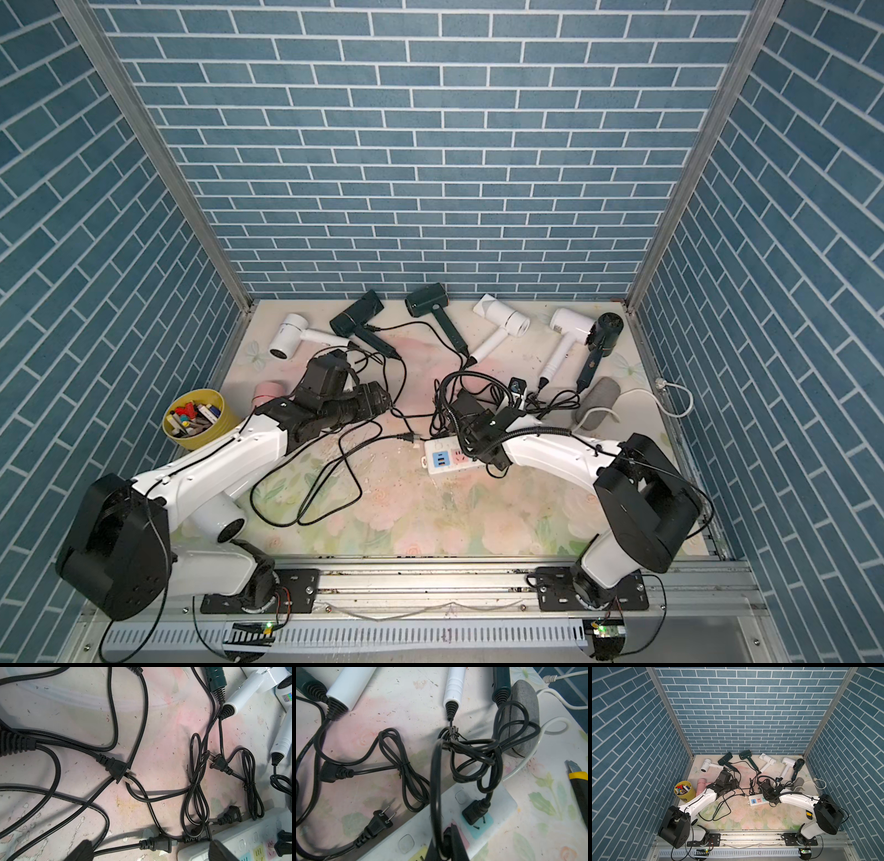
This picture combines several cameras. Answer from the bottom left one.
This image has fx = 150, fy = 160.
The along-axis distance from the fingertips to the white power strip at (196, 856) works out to 67 mm.
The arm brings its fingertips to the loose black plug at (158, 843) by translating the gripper 9 mm right, 96 mm down and 66 mm forward.
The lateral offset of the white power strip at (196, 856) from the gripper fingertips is 61 mm right.
